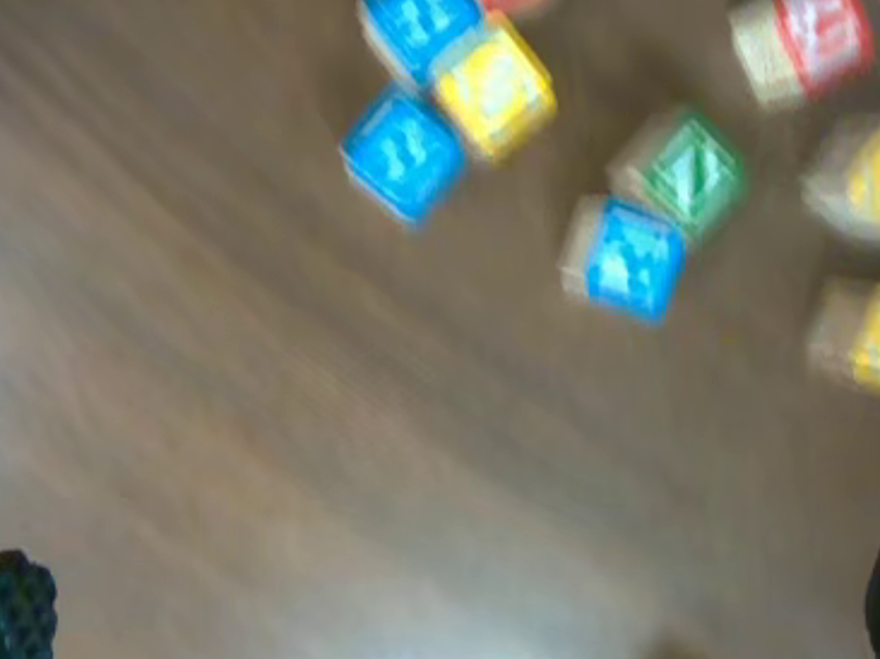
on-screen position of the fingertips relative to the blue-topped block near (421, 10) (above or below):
Below.
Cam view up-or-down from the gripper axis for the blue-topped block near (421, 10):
Up.
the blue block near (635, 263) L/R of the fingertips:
Right.
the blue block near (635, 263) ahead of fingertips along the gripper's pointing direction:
7 inches.
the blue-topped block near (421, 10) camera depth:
10 inches.
